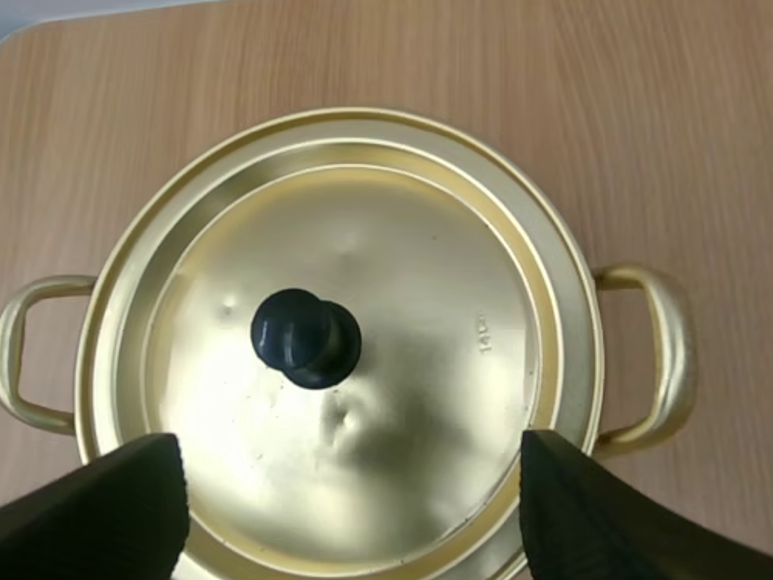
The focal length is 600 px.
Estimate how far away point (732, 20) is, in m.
0.27
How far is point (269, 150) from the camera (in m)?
0.21
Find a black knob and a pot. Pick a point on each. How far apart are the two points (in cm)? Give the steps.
Black knob: pixel (306, 336), depth ~ 16.1 cm
Pot: pixel (348, 303), depth ~ 18.8 cm
Offset across the image ~ 1.2 cm
Depth offset = 18.8 - 16.1 = 2.7 cm
Total distance = sqrt(offset across the image**2 + depth offset**2) = sqrt(1.2**2 + 2.7**2) = 3.0 cm
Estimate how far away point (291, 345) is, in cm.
16.0
